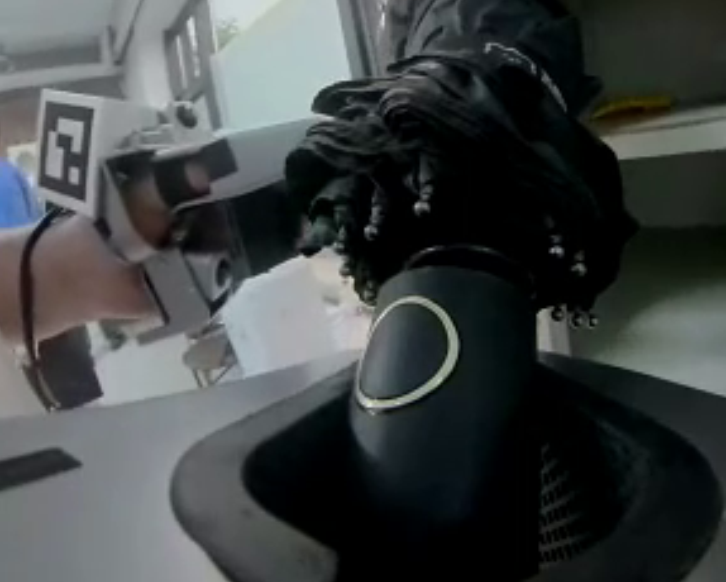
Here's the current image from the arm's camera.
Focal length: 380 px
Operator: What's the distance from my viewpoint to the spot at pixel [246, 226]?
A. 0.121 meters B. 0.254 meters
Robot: B.
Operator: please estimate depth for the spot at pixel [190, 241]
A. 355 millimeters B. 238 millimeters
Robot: B.
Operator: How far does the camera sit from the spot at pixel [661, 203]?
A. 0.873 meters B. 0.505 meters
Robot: B.
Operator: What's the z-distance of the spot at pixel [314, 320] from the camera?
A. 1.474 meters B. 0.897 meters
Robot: A.
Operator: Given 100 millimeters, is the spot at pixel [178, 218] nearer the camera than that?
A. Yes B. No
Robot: B.
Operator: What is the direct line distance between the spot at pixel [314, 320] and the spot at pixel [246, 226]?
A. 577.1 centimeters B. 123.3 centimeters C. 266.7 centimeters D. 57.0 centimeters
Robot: B.
